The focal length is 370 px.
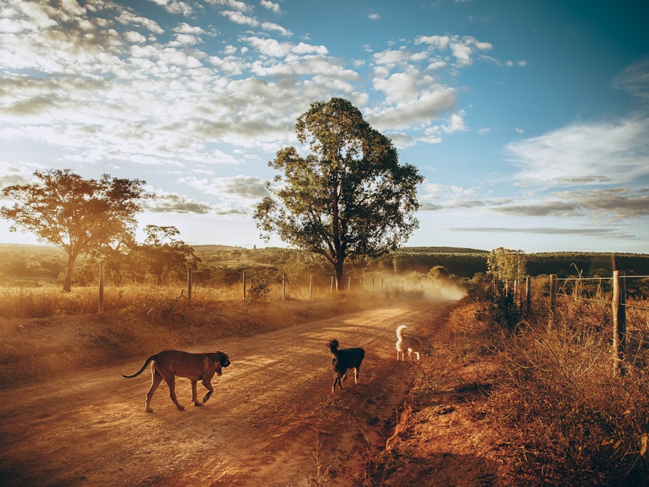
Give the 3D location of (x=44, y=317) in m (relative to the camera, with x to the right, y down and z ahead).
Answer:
(-7.62, 2.03, 10.27)

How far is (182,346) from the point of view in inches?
431

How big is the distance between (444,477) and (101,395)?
571cm

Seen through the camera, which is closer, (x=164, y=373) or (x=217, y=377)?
(x=164, y=373)

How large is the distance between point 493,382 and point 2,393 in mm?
8584

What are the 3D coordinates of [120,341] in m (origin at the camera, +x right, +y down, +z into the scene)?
(-5.45, 2.62, 10.10)

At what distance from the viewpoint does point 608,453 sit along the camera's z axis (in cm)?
343

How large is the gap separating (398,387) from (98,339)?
7646 millimetres

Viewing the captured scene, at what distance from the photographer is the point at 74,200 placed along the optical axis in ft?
79.4

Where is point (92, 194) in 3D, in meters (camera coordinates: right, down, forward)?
(-15.34, -3.23, 24.95)

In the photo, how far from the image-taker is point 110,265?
1026 inches

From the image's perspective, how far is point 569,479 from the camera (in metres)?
3.36

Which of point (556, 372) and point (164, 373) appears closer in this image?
point (556, 372)

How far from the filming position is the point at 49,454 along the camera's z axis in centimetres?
438

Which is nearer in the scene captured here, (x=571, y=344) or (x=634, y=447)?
(x=634, y=447)

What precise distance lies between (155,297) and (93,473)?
9.33 m

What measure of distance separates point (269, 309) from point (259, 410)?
1089 centimetres

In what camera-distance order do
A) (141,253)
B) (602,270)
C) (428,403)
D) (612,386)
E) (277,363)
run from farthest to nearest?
1. (141,253)
2. (602,270)
3. (277,363)
4. (428,403)
5. (612,386)

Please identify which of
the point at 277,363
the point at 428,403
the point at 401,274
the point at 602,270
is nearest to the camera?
the point at 428,403

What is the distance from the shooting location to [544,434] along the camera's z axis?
3917mm

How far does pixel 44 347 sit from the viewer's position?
8639mm

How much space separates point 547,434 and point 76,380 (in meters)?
8.23

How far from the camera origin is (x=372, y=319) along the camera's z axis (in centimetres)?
1758
